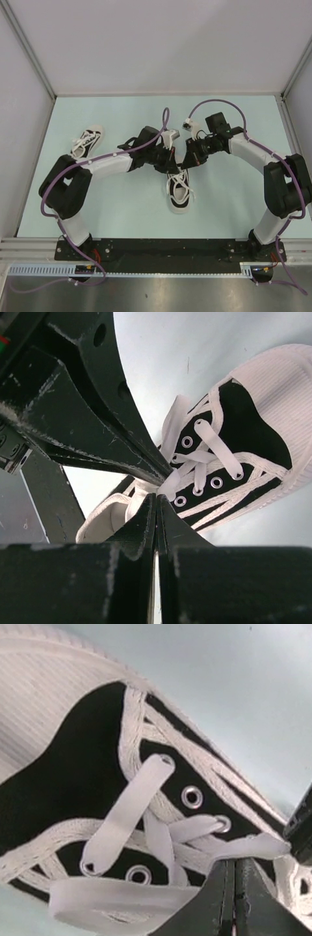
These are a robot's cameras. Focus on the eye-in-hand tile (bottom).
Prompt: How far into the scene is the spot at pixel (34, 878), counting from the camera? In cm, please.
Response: 15.3 cm, roughly.

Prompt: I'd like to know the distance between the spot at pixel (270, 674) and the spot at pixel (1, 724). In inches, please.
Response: Roughly 5.7 in.

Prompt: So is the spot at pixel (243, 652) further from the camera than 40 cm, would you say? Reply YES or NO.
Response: NO

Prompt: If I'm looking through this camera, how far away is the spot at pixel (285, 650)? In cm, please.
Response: Looks like 24.4 cm.

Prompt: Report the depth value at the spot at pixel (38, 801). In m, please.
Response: It's 0.156 m away.

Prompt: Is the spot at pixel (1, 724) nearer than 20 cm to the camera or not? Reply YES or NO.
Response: YES

